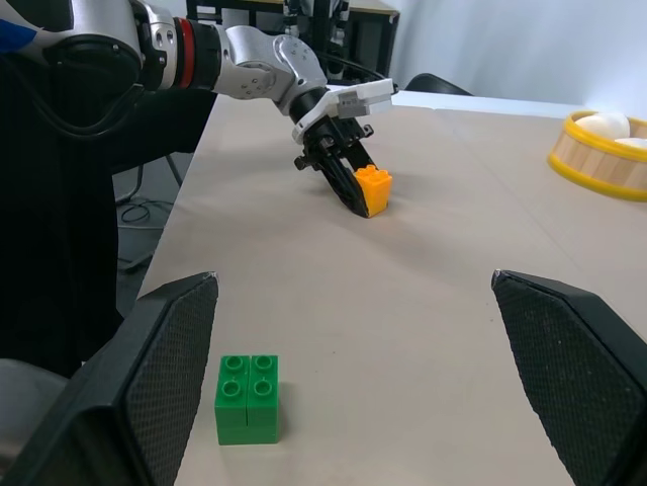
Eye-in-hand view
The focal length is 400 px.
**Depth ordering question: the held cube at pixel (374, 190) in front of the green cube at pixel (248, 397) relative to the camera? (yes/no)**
No.

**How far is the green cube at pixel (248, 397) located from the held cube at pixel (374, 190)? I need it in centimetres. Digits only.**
25.0

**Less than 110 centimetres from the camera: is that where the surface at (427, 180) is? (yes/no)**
Yes.

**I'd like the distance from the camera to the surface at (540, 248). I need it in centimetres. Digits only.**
39.2

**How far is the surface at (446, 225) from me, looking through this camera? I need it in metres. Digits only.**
0.407

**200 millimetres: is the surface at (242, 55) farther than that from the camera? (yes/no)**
Yes.

